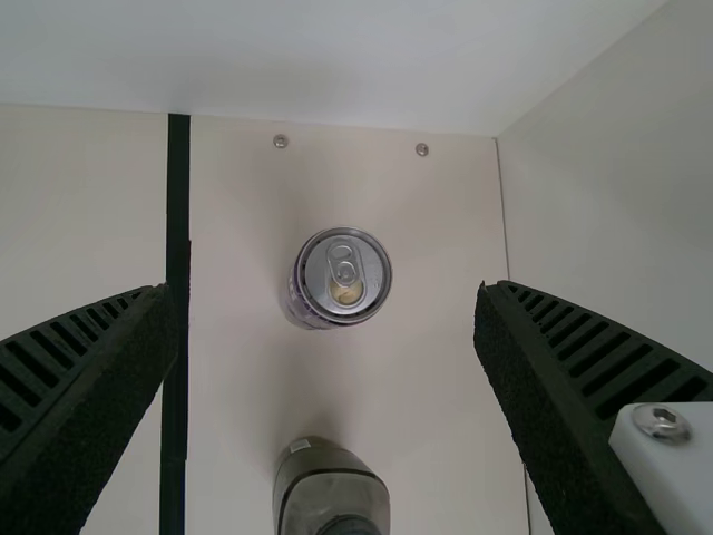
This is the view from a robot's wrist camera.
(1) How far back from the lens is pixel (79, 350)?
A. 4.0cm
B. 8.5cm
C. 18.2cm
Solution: B
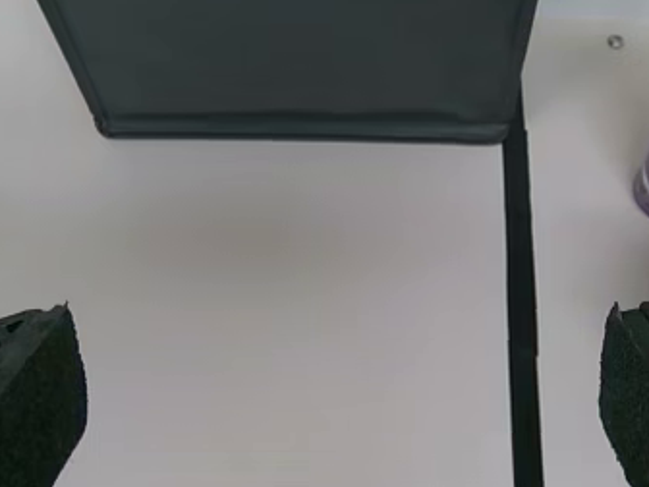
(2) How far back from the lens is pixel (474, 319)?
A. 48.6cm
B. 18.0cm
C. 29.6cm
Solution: A
